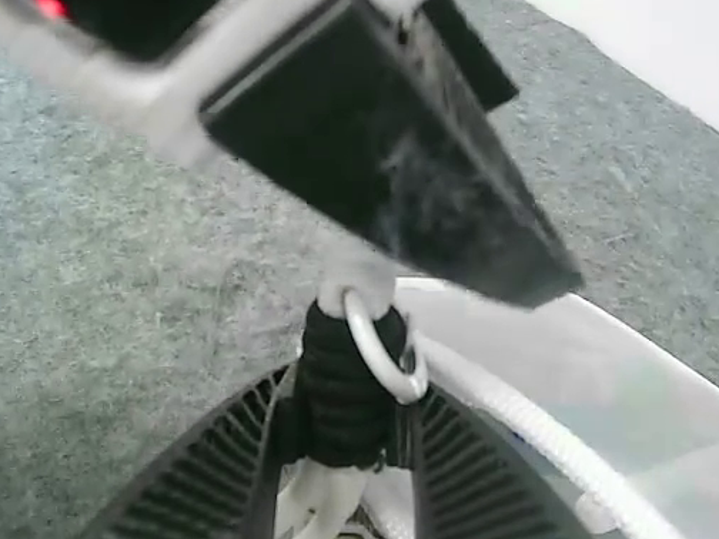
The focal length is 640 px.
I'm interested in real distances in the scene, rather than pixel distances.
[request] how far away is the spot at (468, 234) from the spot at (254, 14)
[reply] About 4.1 cm
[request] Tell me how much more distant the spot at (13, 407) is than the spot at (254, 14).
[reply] About 17.1 cm
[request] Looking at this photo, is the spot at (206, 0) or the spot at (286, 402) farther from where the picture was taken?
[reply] The spot at (286, 402)
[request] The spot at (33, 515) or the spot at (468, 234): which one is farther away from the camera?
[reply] The spot at (33, 515)
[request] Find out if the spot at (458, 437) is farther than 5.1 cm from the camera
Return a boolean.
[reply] True
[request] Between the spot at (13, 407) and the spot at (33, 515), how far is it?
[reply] About 4.2 cm
